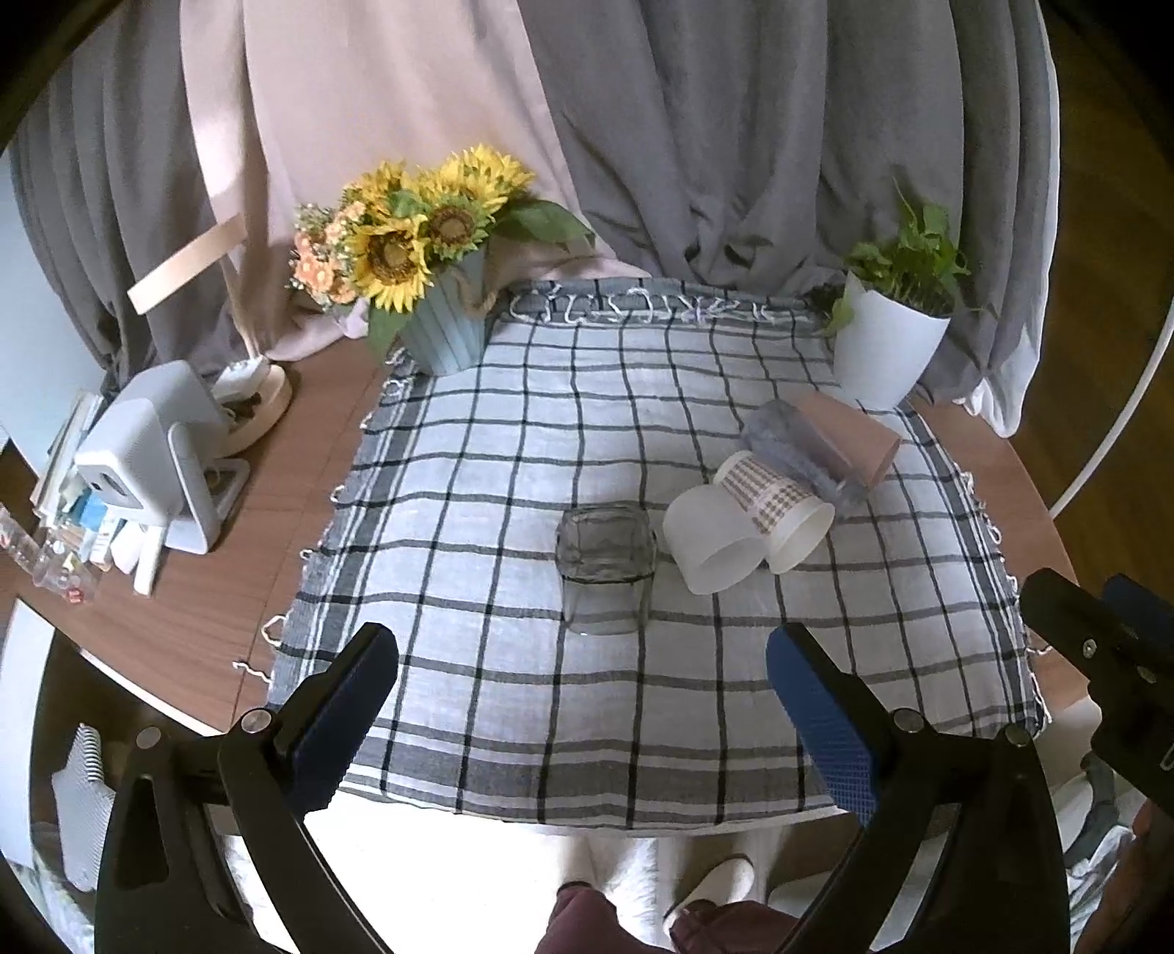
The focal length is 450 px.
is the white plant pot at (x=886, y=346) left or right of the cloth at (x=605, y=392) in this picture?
Right.
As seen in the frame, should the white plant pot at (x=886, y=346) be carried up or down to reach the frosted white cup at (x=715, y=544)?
Down.
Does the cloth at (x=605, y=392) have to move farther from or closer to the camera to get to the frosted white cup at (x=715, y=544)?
Closer.
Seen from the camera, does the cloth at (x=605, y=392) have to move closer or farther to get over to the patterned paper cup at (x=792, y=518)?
Closer.
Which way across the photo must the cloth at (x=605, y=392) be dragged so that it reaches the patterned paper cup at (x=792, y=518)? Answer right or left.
Right.
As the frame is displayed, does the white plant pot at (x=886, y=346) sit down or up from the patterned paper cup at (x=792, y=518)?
Up.
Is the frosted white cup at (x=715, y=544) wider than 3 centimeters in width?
Yep.
